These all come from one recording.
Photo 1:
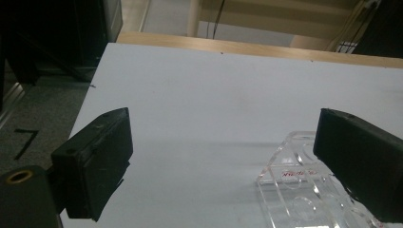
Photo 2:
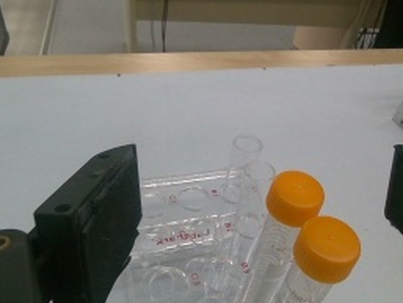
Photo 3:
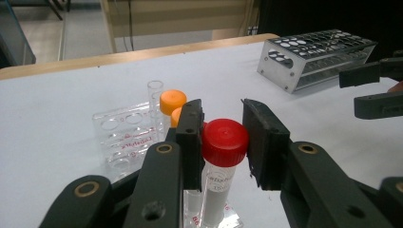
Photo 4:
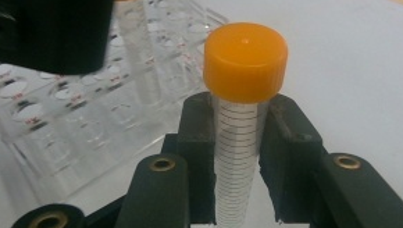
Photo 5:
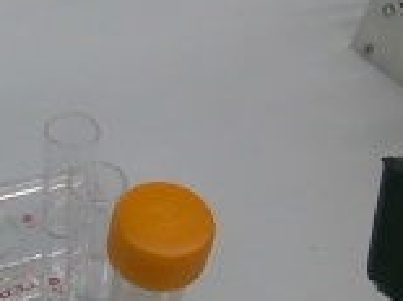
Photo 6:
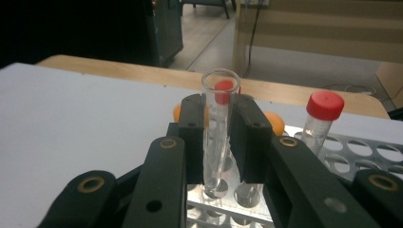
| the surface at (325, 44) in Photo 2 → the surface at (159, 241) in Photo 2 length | 2.090 metres |
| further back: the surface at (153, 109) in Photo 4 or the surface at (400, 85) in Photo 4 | the surface at (400, 85) in Photo 4 |
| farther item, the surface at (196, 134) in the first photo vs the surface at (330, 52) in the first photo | the surface at (330, 52) in the first photo |
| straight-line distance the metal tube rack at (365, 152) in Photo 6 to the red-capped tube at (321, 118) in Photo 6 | 0.190 metres |
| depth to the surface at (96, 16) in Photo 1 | 1.172 metres |
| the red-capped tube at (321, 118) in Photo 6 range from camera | 0.138 metres |
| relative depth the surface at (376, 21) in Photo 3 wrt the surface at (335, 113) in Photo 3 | 0.553 metres |
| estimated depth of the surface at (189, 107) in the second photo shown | 0.388 metres |
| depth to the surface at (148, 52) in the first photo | 0.346 metres |
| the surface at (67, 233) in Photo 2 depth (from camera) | 0.064 metres |
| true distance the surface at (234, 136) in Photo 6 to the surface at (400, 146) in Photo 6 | 0.310 metres |
